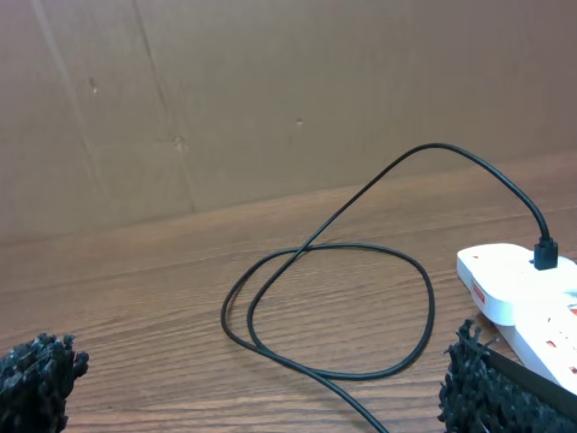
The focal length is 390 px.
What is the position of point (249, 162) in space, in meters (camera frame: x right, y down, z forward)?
(-0.063, -0.085, 0.616)

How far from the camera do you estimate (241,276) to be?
1.501 ft

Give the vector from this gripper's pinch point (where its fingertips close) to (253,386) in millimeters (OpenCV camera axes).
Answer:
(-23, 103, 219)

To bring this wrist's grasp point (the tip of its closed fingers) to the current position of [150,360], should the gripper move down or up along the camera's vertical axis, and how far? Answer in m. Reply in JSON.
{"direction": "down", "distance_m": 0.101}

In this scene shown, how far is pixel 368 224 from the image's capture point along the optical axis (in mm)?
513

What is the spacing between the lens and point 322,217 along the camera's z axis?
55.3cm

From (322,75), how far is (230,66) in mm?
133

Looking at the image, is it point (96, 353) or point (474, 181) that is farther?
point (474, 181)

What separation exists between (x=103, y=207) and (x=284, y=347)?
0.451 m

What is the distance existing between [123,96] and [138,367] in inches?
15.77

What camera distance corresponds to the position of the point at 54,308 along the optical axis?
463mm

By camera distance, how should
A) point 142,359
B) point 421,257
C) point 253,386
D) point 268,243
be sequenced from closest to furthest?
1. point 253,386
2. point 142,359
3. point 421,257
4. point 268,243

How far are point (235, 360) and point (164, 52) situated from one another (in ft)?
1.419

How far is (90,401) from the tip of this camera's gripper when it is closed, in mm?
310

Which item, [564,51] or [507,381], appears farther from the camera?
[564,51]

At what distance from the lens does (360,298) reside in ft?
1.267

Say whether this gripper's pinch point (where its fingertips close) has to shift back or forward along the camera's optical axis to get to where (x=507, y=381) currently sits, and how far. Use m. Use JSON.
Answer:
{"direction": "back", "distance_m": 0.019}

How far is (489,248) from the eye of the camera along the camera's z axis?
1.240 feet

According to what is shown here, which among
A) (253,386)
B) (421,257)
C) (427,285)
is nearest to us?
(253,386)

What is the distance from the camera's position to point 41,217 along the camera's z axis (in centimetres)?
65.2

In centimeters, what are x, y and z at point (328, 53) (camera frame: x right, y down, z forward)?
(5.6, -22.8, 54.8)

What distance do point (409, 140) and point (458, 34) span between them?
0.154 m

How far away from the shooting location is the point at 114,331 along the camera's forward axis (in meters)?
0.405

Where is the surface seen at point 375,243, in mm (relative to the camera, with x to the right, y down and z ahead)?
(102, 32, 469)

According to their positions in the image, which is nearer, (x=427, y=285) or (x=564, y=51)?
(x=427, y=285)

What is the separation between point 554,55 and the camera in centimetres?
55.6

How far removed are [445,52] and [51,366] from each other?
600mm
